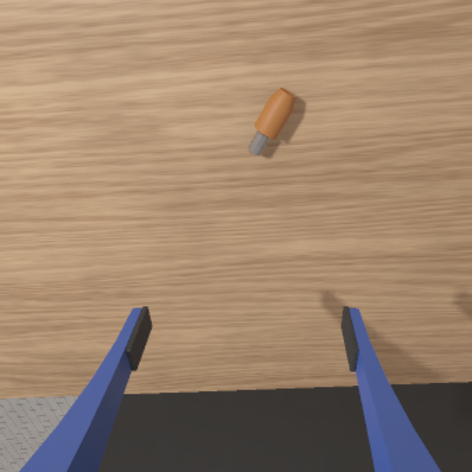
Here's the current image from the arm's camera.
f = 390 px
### Along the approach vector, what's the offset from the TCP to the plug seen at x=272, y=120?
97 millimeters.

### Could you estimate how far point x=114, y=13 is from the camera?
189 millimeters.

### Camera view: point x=224, y=20 left or right of the gripper?
Left.

### Horizontal alignment with point x=114, y=13 requires moving which way, left or right?
Left.

### How far is point x=224, y=20 beyond where the jaws currently end, along the gripper axis?
111 millimeters.

